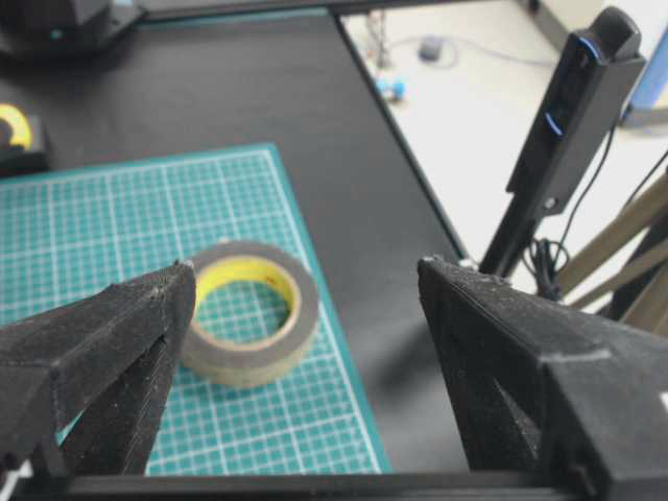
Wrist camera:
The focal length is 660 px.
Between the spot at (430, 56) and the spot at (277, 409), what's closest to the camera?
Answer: The spot at (277, 409)
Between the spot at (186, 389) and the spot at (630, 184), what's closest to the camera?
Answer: The spot at (186, 389)
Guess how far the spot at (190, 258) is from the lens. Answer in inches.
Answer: 20.6 inches
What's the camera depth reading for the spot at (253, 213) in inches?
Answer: 23.3 inches
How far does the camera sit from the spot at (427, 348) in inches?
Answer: 20.6 inches
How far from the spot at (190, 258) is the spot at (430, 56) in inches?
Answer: 65.7 inches
